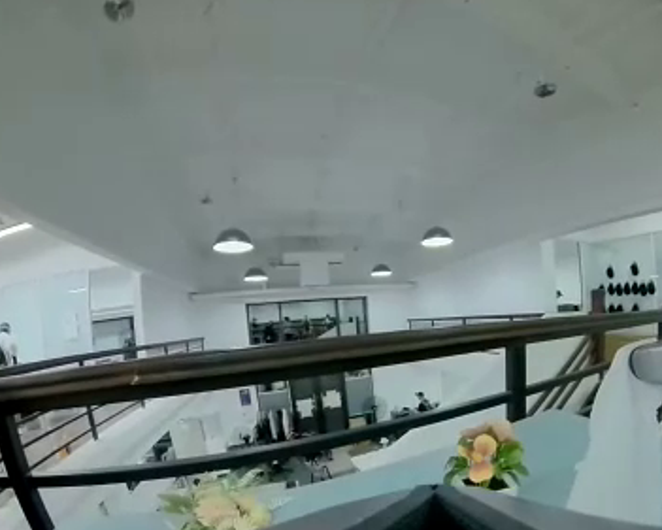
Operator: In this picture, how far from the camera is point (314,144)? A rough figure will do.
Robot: 3.9 m
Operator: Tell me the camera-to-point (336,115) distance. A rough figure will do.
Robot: 3.4 m
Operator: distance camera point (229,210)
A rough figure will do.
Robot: 5.0 m
